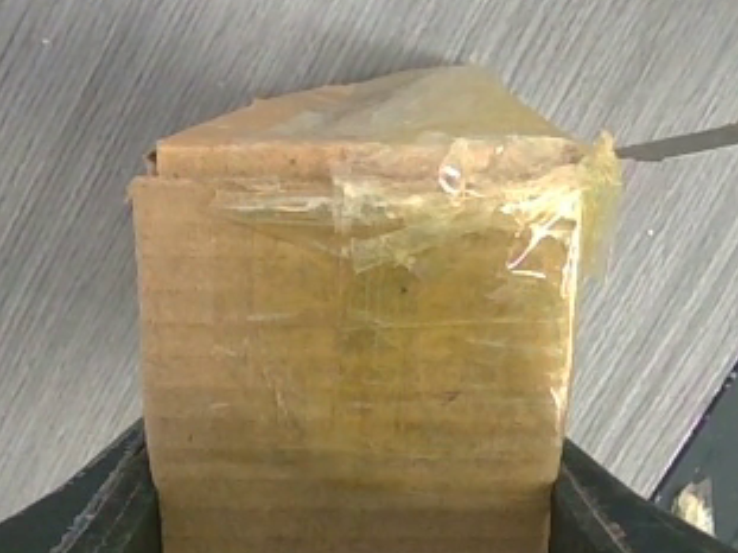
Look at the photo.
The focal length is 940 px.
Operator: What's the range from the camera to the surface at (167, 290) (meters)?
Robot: 0.105
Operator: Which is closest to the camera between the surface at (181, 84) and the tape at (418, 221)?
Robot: tape at (418, 221)
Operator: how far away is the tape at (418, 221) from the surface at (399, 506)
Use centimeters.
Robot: 3.4
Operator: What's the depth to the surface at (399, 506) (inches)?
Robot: 4.3
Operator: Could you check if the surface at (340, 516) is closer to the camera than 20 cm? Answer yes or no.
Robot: yes
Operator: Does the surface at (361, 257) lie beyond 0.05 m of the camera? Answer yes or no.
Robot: yes
